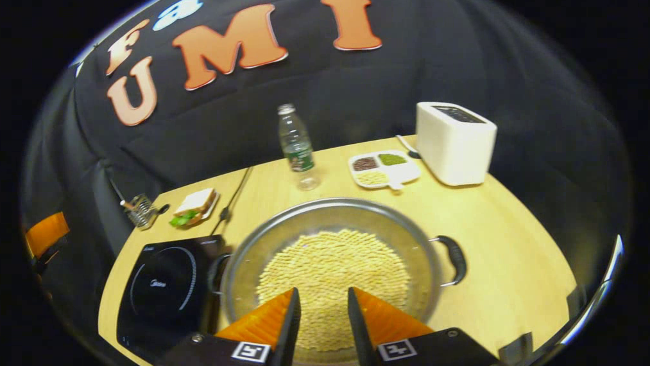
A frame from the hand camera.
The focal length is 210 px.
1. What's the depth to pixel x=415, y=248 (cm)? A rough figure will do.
22 cm
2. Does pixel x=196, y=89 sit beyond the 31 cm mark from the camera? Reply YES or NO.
YES
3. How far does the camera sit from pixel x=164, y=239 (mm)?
401 mm
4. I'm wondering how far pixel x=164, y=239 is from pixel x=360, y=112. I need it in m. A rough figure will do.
0.75 m
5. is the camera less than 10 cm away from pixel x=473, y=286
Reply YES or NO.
NO
